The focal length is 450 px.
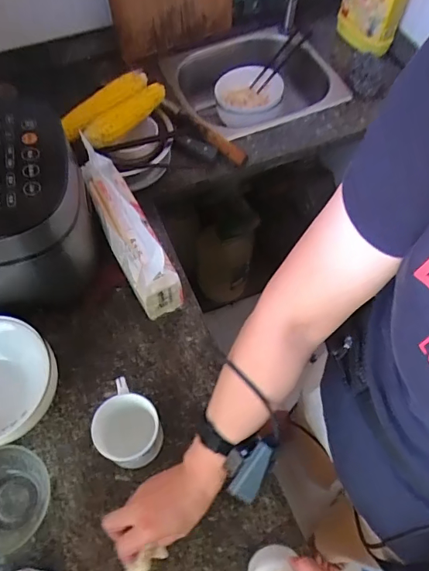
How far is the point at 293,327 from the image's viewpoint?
418mm

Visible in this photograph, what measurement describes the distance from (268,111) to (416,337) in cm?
84.7

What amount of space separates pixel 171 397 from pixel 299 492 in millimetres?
883

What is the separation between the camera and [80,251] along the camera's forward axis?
27.12 inches

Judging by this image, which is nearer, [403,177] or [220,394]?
[403,177]

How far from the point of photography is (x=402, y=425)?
1.268 ft

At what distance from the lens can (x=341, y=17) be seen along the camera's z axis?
3.471 feet

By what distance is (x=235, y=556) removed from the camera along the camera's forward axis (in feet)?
1.851

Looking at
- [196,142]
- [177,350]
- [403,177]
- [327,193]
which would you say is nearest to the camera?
[403,177]

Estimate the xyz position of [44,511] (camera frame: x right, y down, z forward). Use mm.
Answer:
(-219, 291, 577)

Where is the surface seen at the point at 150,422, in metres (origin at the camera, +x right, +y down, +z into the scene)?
(-0.082, 0.176, 0.571)

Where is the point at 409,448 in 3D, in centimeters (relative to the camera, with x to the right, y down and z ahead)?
(16.7, 14.0, 38.5)

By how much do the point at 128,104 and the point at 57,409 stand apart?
1.788 feet

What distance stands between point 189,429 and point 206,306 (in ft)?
2.930

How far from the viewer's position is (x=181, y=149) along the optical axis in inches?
32.55

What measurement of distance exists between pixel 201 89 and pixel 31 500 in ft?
3.095

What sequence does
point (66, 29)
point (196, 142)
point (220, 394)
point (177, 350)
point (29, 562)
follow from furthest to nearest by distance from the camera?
1. point (66, 29)
2. point (196, 142)
3. point (177, 350)
4. point (29, 562)
5. point (220, 394)

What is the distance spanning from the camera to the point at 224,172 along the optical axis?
2.892 ft

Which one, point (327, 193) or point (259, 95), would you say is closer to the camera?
point (259, 95)

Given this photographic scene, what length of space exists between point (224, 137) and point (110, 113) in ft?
0.777

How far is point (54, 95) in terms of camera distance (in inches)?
39.55

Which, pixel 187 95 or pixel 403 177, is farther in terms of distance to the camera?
pixel 187 95

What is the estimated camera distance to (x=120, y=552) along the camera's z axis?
507 mm
